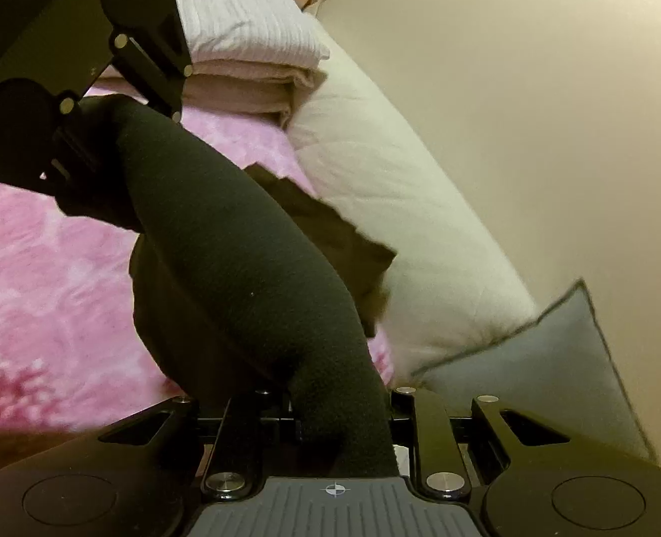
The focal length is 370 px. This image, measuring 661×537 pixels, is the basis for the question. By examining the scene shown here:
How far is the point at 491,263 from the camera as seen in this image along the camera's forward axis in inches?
28.29

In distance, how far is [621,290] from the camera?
57.3cm

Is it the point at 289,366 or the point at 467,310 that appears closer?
the point at 289,366

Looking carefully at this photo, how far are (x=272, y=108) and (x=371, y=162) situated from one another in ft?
1.314

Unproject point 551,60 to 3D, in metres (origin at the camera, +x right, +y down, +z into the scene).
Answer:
(0.540, -0.518, 0.674)

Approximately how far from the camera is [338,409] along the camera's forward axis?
3.51 inches

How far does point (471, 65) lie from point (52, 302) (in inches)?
42.66

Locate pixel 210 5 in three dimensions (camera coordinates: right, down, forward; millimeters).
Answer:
(-341, -769, 819)

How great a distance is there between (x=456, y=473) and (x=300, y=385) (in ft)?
0.161

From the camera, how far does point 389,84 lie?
3.484ft

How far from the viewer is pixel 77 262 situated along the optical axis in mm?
482

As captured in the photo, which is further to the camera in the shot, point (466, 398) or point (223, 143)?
point (223, 143)

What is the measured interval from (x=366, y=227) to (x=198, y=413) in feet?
2.521

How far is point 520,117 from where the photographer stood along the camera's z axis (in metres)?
0.748

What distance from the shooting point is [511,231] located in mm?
768

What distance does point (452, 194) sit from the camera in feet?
2.686

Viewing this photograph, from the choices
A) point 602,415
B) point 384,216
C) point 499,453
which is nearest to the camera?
point 499,453

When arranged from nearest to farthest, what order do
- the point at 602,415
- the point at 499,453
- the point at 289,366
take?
1. the point at 499,453
2. the point at 289,366
3. the point at 602,415

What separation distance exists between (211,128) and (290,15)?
42.8 centimetres

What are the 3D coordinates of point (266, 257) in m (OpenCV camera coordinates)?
(-0.018, -0.003, 0.104)

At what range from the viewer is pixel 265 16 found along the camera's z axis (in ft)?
2.791

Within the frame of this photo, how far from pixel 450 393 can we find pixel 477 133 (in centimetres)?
63.1

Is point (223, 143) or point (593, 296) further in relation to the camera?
point (223, 143)
